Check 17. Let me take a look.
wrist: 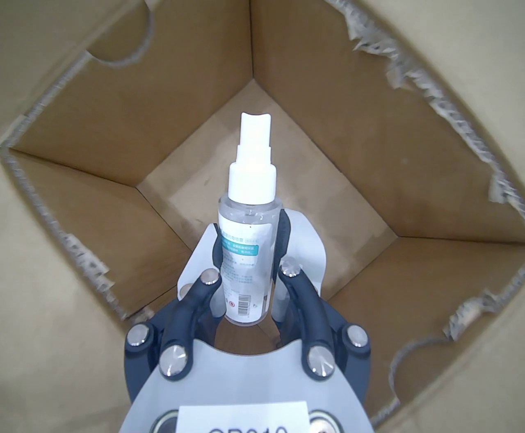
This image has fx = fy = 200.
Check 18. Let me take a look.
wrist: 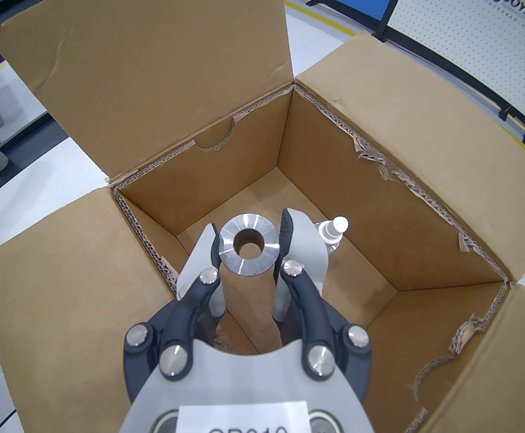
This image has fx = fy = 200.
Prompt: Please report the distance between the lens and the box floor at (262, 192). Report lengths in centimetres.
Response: The photo places the box floor at (262, 192) at a depth of 34.9cm.

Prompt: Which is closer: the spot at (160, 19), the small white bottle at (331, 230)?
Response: Checking the spot at (160, 19) against the small white bottle at (331, 230), the one with less depth is the spot at (160, 19).

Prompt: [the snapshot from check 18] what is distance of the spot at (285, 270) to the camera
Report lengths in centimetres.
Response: The distance from the camera to the spot at (285, 270) is 8.9cm.

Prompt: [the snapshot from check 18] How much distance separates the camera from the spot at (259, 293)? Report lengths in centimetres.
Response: The camera is separated from the spot at (259, 293) by 29.1cm.

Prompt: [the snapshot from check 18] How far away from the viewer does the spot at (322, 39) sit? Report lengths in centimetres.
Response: The spot at (322, 39) lies at roughly 153.3cm from the camera.

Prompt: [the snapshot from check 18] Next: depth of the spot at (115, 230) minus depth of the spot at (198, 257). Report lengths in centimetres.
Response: Subtracting the depth of the spot at (198, 257) from that of the spot at (115, 230) gives 5.5cm.

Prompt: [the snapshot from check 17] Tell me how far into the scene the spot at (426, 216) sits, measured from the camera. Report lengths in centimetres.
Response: The spot at (426, 216) sits 18.7cm from the camera.

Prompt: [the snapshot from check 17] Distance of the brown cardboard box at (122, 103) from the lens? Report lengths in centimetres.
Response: The brown cardboard box at (122, 103) lies at roughly 16.2cm from the camera.

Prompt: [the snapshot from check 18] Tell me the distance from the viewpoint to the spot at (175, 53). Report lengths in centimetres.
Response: The spot at (175, 53) is at a depth of 14.9cm.

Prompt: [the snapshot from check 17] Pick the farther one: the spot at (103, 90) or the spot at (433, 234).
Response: Of the spot at (103, 90) and the spot at (433, 234), the one farther from the camera is the spot at (433, 234).

